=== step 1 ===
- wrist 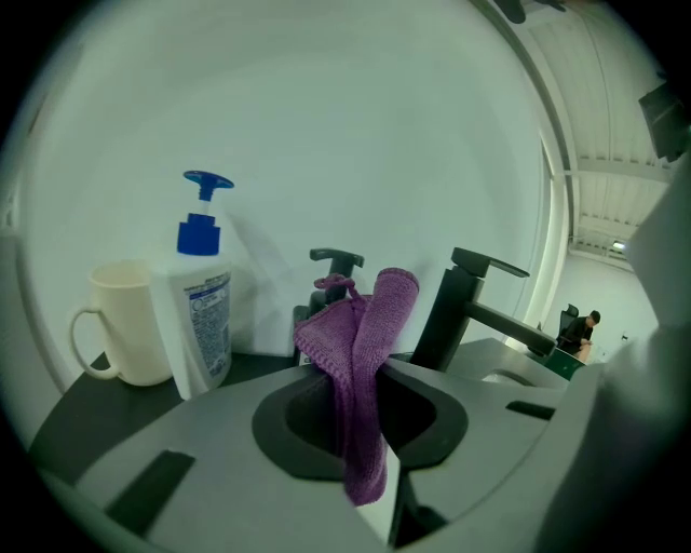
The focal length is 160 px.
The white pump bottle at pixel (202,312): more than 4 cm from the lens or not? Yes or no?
Yes
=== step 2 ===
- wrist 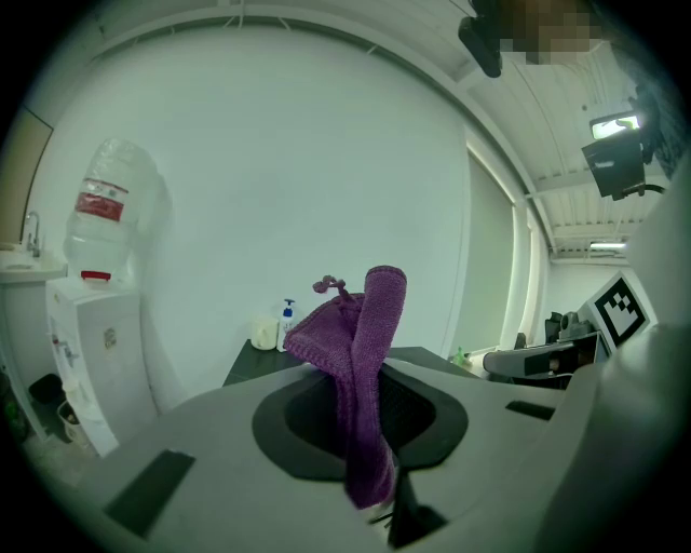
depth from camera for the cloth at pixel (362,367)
8.4 cm
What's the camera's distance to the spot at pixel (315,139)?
56.9 cm
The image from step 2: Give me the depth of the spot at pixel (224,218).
48.3 cm
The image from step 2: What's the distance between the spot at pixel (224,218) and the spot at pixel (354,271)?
53.9 cm
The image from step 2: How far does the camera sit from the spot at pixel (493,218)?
132.3 cm
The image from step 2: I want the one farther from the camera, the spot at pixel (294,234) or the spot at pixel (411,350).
The spot at pixel (411,350)
